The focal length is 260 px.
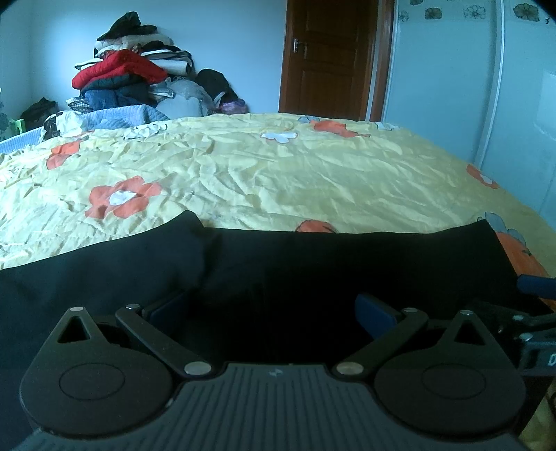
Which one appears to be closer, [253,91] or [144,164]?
[144,164]

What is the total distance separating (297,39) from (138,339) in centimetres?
252.7

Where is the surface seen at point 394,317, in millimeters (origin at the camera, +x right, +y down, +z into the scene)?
(48, 34, 93)

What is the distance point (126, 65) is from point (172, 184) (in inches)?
62.79

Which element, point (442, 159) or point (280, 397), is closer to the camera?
point (280, 397)

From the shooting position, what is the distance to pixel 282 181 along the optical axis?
28.6 cm

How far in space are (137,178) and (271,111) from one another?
2.26 m

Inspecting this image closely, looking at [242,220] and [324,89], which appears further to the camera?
[324,89]

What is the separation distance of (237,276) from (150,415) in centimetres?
11.5

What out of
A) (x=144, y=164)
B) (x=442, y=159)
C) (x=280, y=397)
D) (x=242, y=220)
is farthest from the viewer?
(x=442, y=159)

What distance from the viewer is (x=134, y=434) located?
34 mm

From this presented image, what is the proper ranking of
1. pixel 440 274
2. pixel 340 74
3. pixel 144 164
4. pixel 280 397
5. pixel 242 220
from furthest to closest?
1. pixel 340 74
2. pixel 144 164
3. pixel 242 220
4. pixel 440 274
5. pixel 280 397

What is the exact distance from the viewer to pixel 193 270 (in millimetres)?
155

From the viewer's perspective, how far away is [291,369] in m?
0.06

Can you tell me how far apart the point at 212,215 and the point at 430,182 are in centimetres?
30.1

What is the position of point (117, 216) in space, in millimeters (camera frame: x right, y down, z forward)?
(-151, -16, 215)

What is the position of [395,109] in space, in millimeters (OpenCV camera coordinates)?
(642, -662, 1159)

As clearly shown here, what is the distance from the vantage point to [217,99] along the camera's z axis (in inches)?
71.28

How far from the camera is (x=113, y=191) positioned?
0.25 m

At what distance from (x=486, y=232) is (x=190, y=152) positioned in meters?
0.39

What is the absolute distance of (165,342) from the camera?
7.0 centimetres

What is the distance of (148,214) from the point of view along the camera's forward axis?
0.22 meters

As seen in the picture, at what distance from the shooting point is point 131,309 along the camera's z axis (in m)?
0.09
